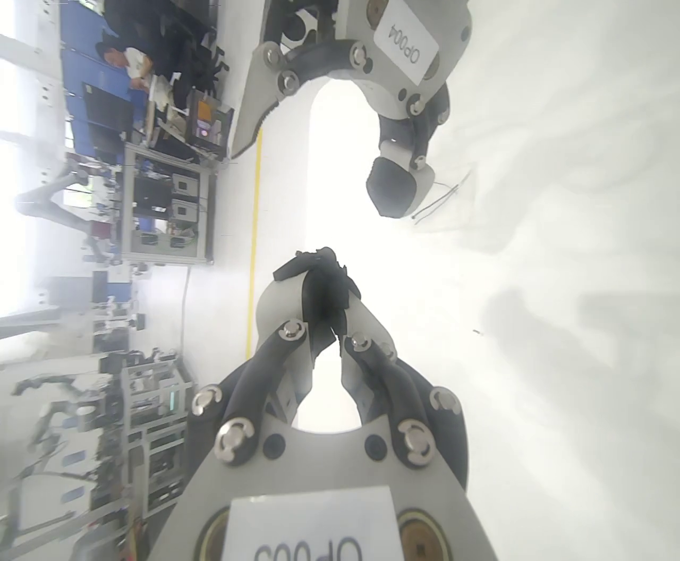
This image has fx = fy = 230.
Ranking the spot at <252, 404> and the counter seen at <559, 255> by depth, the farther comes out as the counter seen at <559, 255>.
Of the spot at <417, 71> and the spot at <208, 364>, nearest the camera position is the spot at <417, 71>.
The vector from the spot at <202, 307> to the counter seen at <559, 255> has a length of 371cm.
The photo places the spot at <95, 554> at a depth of 252cm.
